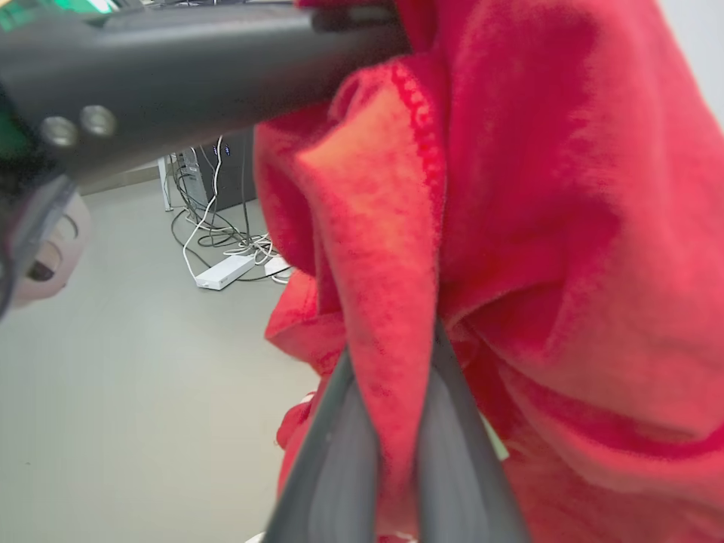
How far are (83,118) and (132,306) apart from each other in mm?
1315

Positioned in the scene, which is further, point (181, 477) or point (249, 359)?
point (249, 359)

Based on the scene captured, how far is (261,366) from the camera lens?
0.907 m

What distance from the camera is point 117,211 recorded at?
2034 millimetres

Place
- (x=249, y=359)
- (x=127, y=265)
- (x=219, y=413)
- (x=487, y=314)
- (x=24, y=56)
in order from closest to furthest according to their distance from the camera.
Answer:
(x=24, y=56) → (x=487, y=314) → (x=219, y=413) → (x=249, y=359) → (x=127, y=265)

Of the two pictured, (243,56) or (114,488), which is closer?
(243,56)

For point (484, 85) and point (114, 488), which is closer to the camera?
point (484, 85)

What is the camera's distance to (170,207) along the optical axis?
78.83 inches

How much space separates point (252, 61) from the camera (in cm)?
7.1

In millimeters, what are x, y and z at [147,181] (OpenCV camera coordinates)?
(-1360, -574, 2462)

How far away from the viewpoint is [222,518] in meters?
0.594

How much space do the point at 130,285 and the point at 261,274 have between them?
1.436 feet

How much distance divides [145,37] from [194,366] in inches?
38.29

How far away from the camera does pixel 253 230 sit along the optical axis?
5.467 feet

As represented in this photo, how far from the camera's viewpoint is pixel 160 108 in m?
0.069

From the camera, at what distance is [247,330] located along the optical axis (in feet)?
3.407

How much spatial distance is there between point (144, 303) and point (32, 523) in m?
0.679

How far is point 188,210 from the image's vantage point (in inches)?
75.97

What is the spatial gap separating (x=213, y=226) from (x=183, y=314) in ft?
2.272

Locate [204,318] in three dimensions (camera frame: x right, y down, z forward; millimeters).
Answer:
(-450, 135, 1102)

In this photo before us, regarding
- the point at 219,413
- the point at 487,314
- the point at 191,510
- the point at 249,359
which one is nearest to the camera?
the point at 487,314

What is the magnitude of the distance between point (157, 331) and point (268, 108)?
114.7 cm

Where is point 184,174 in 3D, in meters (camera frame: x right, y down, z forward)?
(-0.863, -0.473, 1.878)
